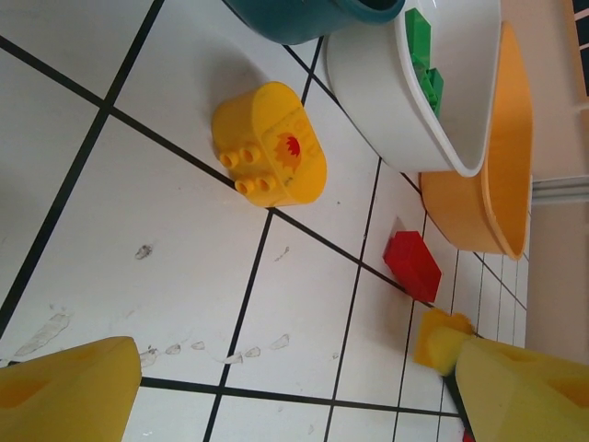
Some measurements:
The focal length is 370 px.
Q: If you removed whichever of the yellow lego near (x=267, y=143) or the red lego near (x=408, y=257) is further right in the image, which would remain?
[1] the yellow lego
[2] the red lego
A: [1] the yellow lego
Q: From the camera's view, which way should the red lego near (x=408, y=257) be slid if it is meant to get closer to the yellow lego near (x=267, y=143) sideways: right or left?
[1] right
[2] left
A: [2] left
